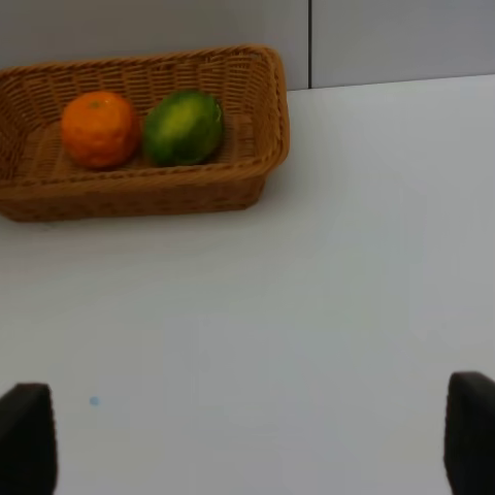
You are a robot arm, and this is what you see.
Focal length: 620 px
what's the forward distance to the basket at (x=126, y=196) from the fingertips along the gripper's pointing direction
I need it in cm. ~39.5 centimetres.
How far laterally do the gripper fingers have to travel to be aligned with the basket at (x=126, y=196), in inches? Left by 3.4 inches.
